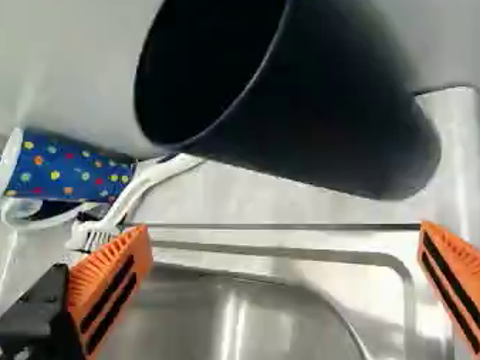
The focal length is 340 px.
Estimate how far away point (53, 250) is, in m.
0.53
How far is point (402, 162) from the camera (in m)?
0.18
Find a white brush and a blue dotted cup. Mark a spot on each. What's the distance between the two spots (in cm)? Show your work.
White brush: at (91, 234), depth ≈ 43.6 cm
Blue dotted cup: at (41, 166), depth ≈ 40.4 cm
Offset across the image ≈ 9.8 cm
Depth offset = 43.6 − 40.4 = 3.2 cm
Distance = √(offset across the image² + depth offset²) = √(9.8² + 3.2²) = 10.3 cm
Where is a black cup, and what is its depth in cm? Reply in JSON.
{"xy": [264, 78], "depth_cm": 9.3}
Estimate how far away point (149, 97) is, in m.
0.14
